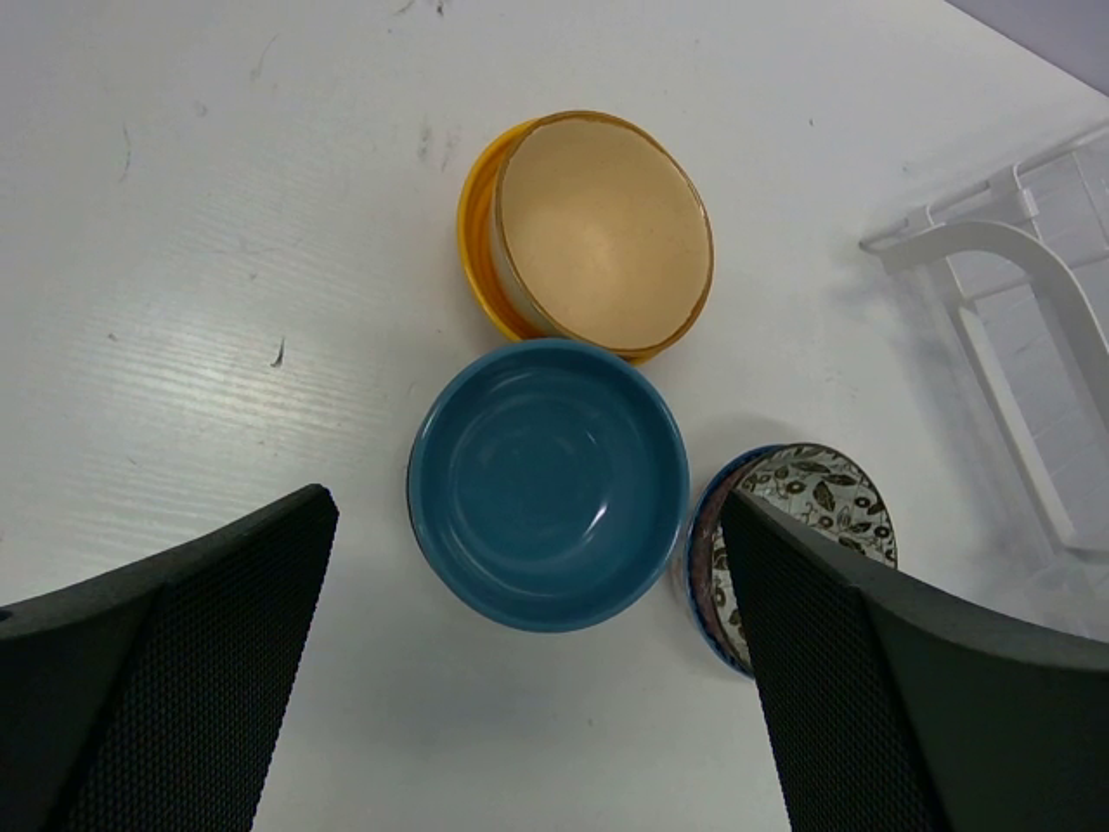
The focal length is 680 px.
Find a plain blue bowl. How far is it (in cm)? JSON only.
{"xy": [548, 472], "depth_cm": 30.9}
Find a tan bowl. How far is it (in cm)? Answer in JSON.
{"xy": [598, 221], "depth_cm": 35.0}
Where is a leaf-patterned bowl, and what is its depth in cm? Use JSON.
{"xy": [815, 484], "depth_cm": 35.4}
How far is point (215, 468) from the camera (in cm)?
30.4
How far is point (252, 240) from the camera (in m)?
0.32
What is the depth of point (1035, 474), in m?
0.39
